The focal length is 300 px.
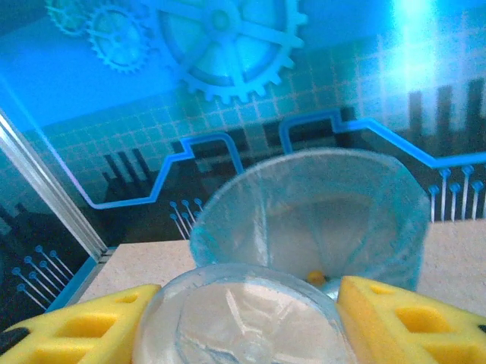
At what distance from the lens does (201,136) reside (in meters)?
0.639

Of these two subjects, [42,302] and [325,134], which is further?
[42,302]

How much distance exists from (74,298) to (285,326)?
3.017ft

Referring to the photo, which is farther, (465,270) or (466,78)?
(465,270)

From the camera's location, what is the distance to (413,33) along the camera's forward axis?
1.473 feet

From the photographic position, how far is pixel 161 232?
846mm

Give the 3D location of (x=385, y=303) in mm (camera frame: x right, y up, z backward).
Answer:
(35, -29, -72)

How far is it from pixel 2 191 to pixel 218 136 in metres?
0.558

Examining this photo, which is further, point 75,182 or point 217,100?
point 75,182

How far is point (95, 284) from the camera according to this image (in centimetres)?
79.7

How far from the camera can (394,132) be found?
54.2 centimetres

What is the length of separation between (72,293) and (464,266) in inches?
37.98

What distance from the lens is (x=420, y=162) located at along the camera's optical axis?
563mm

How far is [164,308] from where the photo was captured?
77 millimetres

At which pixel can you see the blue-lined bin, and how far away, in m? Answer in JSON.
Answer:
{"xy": [311, 205], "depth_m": 0.486}

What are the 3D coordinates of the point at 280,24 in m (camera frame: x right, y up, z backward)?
(0.060, 0.264, -0.485)

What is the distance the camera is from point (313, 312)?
8.4 centimetres

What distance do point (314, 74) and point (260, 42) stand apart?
108 mm
